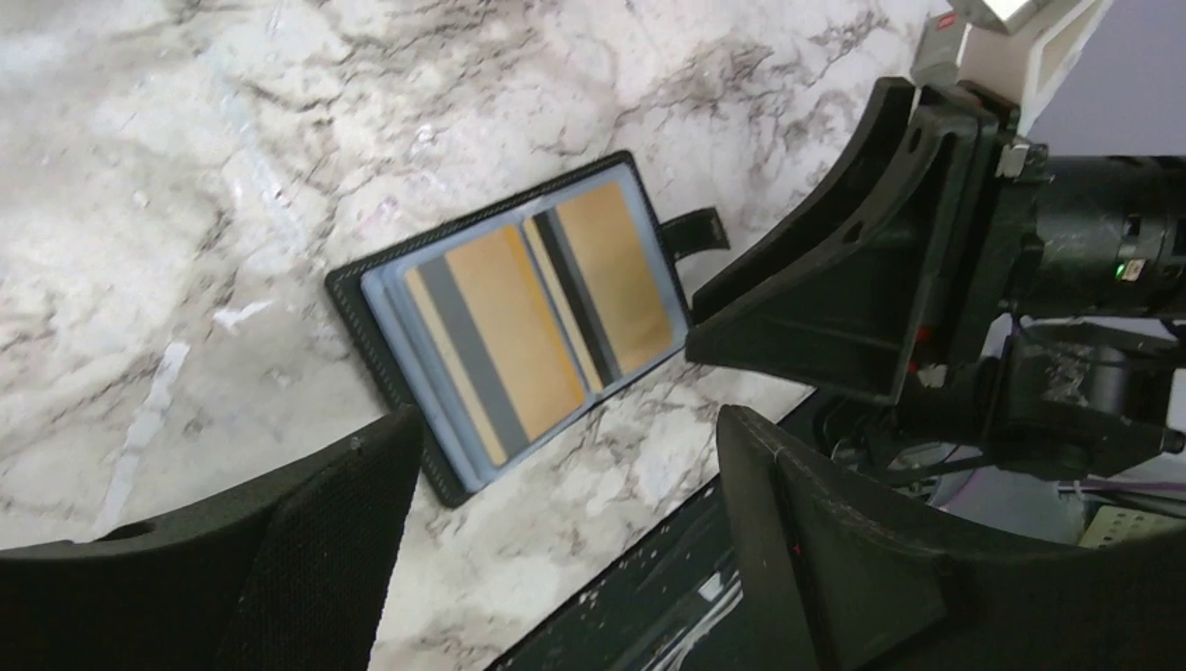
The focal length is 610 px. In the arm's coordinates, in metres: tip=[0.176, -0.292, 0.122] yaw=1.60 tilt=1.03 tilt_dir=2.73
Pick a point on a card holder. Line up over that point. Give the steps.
Card holder: at (516, 311)
Where the gripper would land: (425, 395)
Gap right in the image: about 0.040 m
Gap up in the image: about 0.033 m
Image right, in the arm's axes = (cos(yaw), sin(yaw)) = (cos(1.60), sin(1.60)) = (-0.029, 1.000)
Image up, in the arm's axes = (-sin(yaw), cos(yaw)) = (-1.000, -0.029)
Move = gap right * image right + gap up * image up = 0.040 * (-0.029, 1.000) + 0.033 * (-1.000, -0.029) = (-0.034, 0.039) m
Goal = tip + move = (0.176, -0.292) + (-0.034, 0.039) = (0.142, -0.253) m
Distance to move = sqrt((-0.034)^2 + 0.039^2) = 0.052 m
Lined up before moving (within 0.02 m)? 0.052 >= 0.02, so no
